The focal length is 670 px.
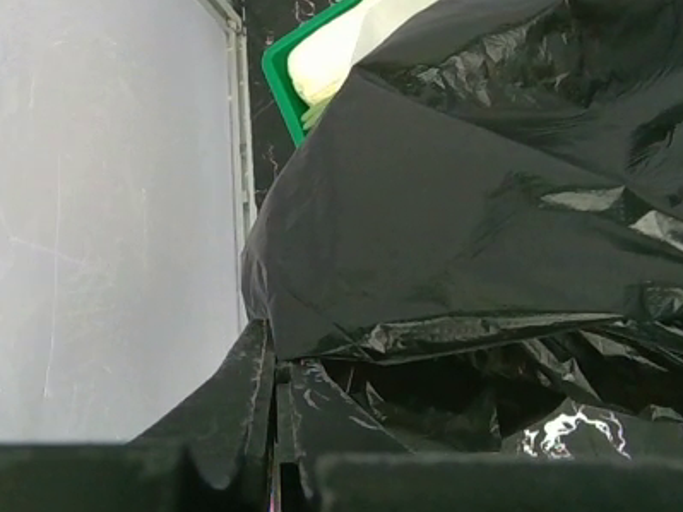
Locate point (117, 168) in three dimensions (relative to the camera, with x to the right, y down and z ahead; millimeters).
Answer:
(-189, -73, 547)

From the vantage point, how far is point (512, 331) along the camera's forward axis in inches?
5.44

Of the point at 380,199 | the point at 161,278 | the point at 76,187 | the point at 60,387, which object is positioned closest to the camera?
the point at 380,199

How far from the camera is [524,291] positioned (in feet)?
0.467

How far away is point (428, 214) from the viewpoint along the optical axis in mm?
157

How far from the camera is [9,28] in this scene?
461 millimetres

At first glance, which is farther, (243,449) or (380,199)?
(380,199)

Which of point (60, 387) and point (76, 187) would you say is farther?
point (76, 187)

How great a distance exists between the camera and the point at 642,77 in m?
0.183

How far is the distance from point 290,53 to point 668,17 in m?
0.476

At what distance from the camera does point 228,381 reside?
102mm

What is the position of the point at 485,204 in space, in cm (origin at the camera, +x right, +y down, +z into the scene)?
(3.3, -1.2, 15.7)

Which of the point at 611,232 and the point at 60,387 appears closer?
the point at 611,232

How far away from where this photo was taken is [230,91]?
764 mm

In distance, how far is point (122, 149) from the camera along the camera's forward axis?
558 mm

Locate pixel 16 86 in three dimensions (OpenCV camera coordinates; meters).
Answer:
(-0.232, -0.121, 0.455)

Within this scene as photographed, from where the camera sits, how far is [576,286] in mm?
142

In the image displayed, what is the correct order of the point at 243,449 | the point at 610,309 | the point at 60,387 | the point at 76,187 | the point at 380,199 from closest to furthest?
the point at 243,449 → the point at 610,309 → the point at 380,199 → the point at 60,387 → the point at 76,187

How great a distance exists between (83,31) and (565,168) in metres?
0.494

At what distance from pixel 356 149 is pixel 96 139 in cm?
41.6

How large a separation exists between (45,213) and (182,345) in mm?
179

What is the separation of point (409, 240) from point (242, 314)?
0.559 metres

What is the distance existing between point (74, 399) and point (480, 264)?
0.381 m
